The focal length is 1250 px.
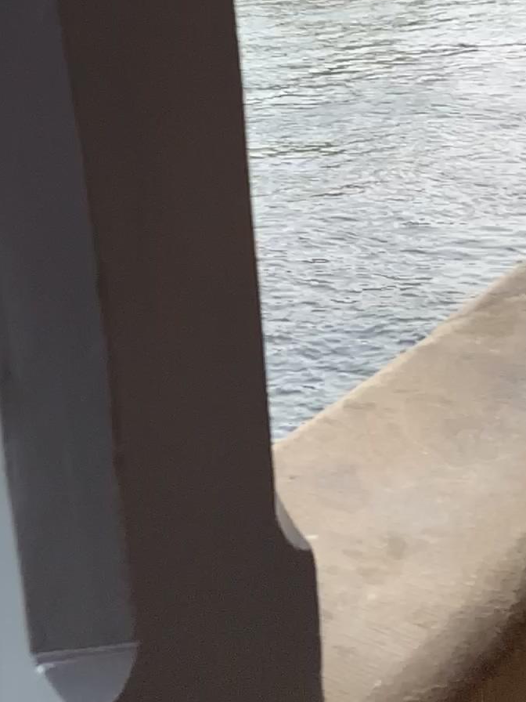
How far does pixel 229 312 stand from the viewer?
36.4 inches

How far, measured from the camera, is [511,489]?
4.82 feet

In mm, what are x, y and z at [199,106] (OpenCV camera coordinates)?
(-43, -165, 838)

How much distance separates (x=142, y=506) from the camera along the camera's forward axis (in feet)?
2.90

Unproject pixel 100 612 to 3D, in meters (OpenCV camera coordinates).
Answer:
(-0.11, 0.18, 0.89)

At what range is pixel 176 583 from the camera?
3.09 ft

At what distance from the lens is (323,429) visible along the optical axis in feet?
5.36

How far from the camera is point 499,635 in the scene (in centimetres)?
128

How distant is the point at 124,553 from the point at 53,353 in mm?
154

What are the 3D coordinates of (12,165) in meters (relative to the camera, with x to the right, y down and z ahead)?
(-0.15, -0.11, 0.76)

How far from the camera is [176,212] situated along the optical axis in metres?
0.84

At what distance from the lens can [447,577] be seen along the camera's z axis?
1.33m

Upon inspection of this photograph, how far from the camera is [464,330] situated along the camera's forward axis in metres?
1.85
